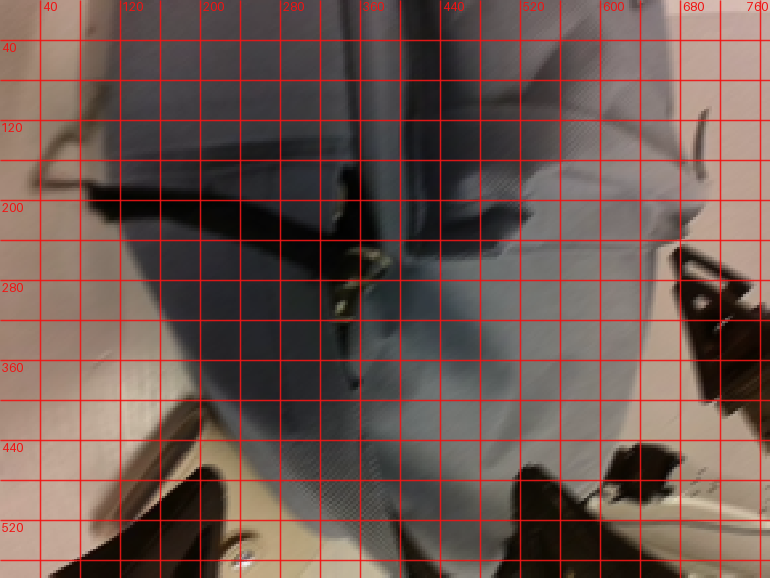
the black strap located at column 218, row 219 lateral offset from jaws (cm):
left 4.2
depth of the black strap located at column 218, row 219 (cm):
10.2
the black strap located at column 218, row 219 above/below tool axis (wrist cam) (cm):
up 5.8
